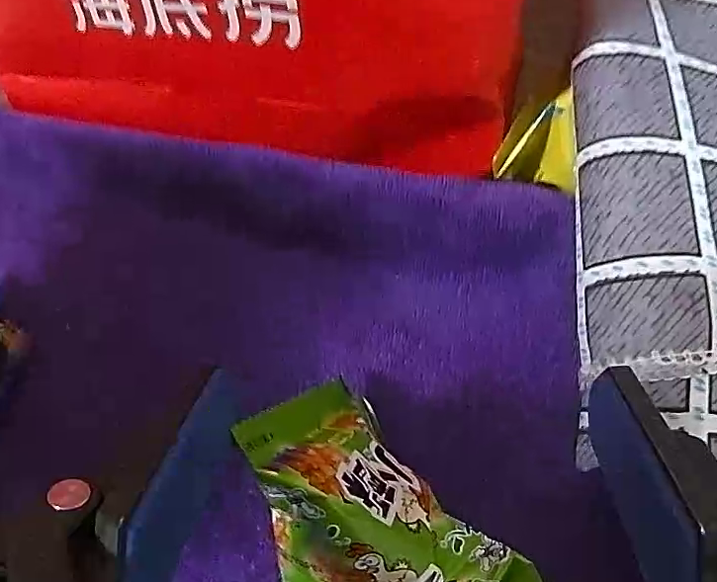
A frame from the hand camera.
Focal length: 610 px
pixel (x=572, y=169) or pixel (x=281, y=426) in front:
pixel (x=281, y=426)
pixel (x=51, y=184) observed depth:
238 millimeters
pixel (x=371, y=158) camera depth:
217 millimeters
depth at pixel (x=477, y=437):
186 millimeters
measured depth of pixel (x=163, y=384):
204 millimeters
